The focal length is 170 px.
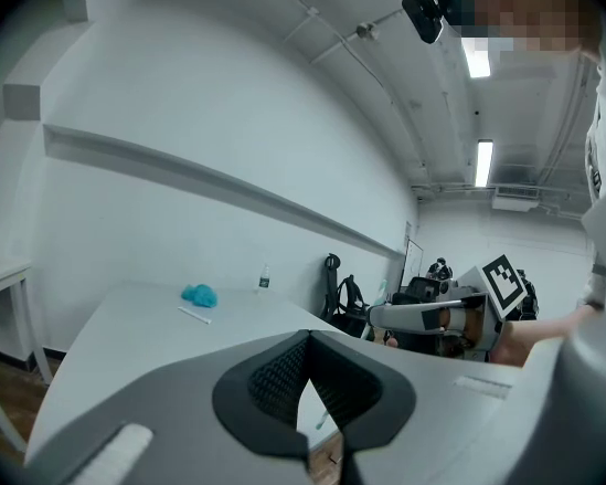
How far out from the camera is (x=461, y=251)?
111.75 inches

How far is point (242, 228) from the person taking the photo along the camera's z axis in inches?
47.86

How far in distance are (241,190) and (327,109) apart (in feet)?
4.16

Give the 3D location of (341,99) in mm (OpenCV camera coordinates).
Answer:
(443, -1696, 1631)

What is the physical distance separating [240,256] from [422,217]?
440.1cm

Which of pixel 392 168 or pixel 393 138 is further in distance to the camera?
pixel 392 168

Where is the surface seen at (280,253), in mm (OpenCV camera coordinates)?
(-195, 96, 1458)

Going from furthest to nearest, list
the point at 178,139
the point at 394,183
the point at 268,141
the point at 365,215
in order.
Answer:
the point at 394,183
the point at 365,215
the point at 268,141
the point at 178,139

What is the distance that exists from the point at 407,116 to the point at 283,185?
2.15 metres

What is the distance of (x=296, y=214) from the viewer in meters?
1.53

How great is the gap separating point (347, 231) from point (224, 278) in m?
1.48

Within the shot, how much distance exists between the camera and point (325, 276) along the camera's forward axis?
1.87 metres

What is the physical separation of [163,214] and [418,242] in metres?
4.74

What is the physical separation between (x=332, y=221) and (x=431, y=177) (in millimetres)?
2850

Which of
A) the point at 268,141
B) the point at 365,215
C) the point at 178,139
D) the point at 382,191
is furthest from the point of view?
the point at 382,191

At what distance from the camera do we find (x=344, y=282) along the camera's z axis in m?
1.66

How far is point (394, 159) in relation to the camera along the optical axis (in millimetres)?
2597

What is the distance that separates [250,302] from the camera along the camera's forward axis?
0.91 m

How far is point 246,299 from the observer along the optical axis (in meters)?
0.93

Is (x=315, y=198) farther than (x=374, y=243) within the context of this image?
No

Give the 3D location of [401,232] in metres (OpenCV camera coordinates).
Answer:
(1.919, -0.215, 2.983)

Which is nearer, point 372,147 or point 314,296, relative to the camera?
point 314,296

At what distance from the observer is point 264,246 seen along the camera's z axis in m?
1.35
